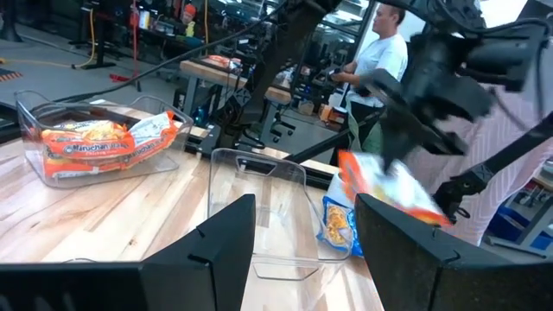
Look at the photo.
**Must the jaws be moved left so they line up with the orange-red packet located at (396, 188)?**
No.

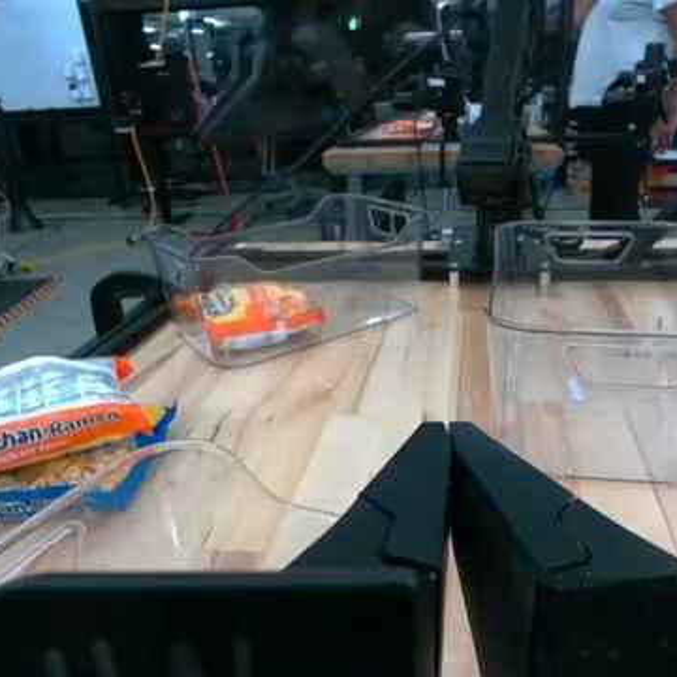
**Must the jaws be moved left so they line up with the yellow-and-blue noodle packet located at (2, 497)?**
Yes.

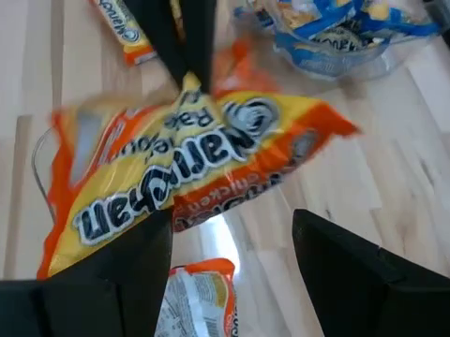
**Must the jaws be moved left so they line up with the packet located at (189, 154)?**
Yes.

